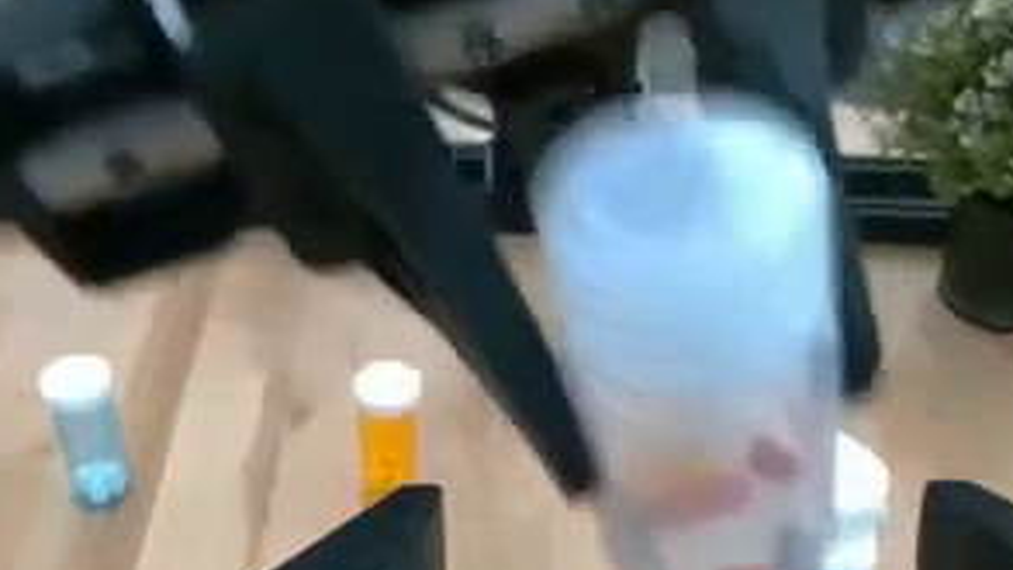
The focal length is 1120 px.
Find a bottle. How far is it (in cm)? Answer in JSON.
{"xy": [689, 347], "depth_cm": 11.4}
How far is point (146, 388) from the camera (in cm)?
51.4
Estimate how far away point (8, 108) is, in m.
0.161
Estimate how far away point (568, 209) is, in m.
0.119
